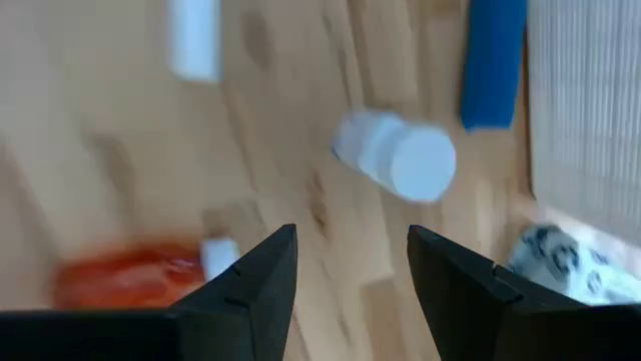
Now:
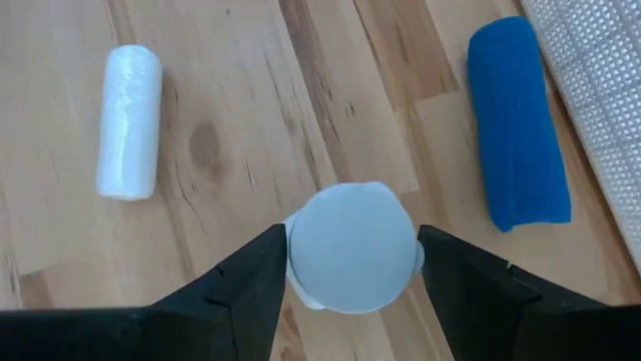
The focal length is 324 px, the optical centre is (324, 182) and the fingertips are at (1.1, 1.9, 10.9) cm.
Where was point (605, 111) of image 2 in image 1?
[552, 53]
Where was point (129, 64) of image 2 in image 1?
out of view
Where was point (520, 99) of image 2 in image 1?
[505, 33]
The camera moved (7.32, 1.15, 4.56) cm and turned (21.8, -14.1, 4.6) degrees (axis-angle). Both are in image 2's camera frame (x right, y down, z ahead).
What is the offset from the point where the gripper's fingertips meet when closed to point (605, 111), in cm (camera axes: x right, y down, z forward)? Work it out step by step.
In image 1: (552, 53)
Lens distortion: small
Without the rotation = (552, 53) rotated by (-21.8, 14.1, -4.6) degrees = (658, 146)
Shift in x = 658 − 605 = 53 px
Pixels from centre = 658 − 324 = 334 px
Depth = (focal length × move right − pixels from centre × move ahead) / shift = (324 × 7.32 − 334 × 4.56) / 53 = (2371.68 − 1523.04) / 53 = 848.64 / 53 = 16.0 cm
Right of the camera ≈ 14.1 cm
Down from the camera ≈ -3.5 cm
From the fingertips = (right, down, depth) − fingertips = (14.1, -3.5, 16.0) − (1.1, 1.9, 10.9) = (13.0, -5.4, 5.1) cm
Would the fingertips close on that exact spot? no
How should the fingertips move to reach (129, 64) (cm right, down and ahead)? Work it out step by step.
In image 1: out of view, so can't triangulate
Depth by eye ≈ 16.3 cm
Right of the camera = (x − centre x) × depth / focal length = (129 − 324) × 16.3 / 324 = -9.8 cm
Down from the camera = (y − centre y) × depth / focal length = (64 − 182) × 16.3 / 324 = -5.9 cm
From the fingertips = (right, down, depth) − fingertips = (-9.8, -5.9, 16.3) − (1.1, 1.9, 10.9) = (-10.9, -7.8, 5.4) cm
Would the fingertips close on that exact spot? no
